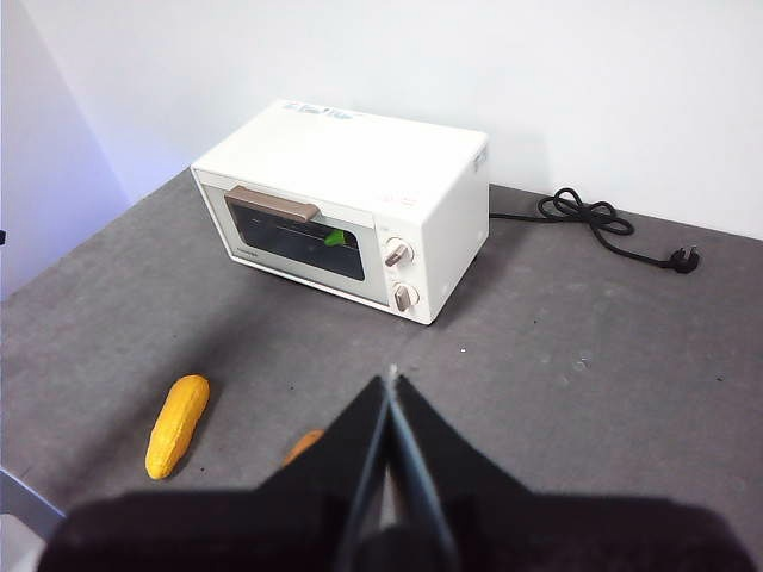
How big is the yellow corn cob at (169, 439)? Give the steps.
True size ≈ 12.9 cm
Edge pixels: (153, 478), (197, 375)
Size in pixels = sqrt((197 - 153)^2 + (478 - 375)^2) = 112 px
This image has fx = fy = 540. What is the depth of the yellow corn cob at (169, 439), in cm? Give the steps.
Distance = focal length * true size / size in pixels = 540 * 12.9 / 112 = 62.2 cm
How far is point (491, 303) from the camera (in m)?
0.768
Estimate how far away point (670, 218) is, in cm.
84.9
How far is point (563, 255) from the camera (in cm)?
82.1
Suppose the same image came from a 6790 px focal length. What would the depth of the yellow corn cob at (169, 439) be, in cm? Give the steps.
Distance = focal length * true size / size in pixels = 6790 * 12.9 / 112 = 782.1 cm
